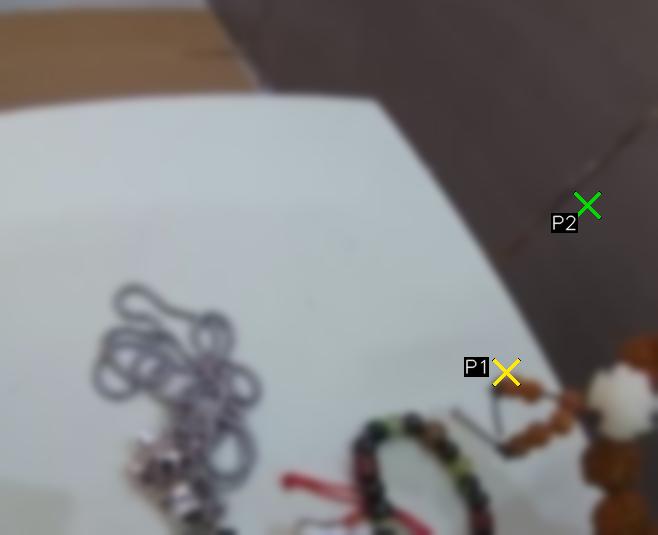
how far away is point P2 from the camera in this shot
about 53.9 centimeters
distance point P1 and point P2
about 40.4 centimeters
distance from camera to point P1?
about 21.1 centimeters
